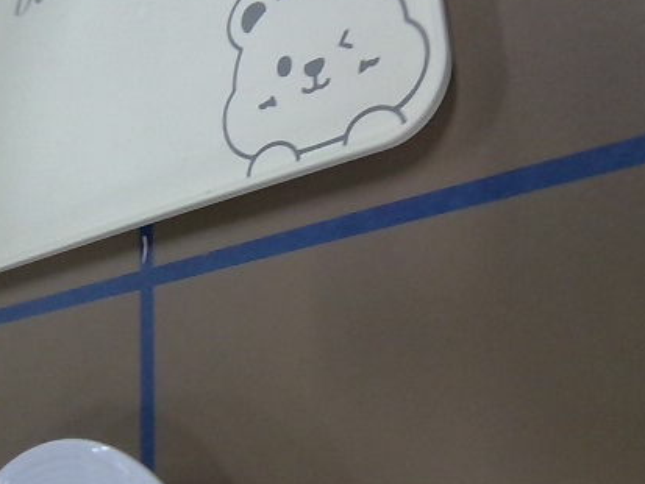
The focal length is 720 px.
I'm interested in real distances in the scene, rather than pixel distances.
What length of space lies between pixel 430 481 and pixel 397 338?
0.05 m

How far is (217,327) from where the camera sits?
341mm

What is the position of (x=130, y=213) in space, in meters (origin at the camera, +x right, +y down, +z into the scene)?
(-0.101, -0.015, 0.386)

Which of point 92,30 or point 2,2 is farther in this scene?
point 2,2

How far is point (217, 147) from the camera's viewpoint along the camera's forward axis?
0.35 meters

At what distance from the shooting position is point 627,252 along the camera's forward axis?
23.4 centimetres

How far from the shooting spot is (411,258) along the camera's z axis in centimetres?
28.4

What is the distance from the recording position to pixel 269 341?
0.32m

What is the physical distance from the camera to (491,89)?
27.3 centimetres

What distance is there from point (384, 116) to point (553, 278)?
9.8 cm

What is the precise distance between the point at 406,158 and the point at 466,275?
0.182 feet

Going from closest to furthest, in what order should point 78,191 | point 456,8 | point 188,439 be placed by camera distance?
point 456,8 → point 188,439 → point 78,191

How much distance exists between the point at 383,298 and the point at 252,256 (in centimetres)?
7.4

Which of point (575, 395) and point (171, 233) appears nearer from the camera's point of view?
point (575, 395)

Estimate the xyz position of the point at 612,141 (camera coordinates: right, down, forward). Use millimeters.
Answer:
(100, -35, 242)

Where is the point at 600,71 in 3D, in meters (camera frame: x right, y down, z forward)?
(0.098, -0.060, 0.248)

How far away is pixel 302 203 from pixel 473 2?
112 millimetres

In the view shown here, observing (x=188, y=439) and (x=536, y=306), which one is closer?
(x=536, y=306)

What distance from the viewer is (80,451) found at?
1.093 feet

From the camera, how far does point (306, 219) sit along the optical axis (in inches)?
12.54

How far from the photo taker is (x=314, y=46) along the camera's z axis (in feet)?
1.08

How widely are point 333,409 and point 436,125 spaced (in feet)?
0.40

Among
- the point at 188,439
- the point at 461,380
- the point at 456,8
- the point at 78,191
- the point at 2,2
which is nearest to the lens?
the point at 461,380
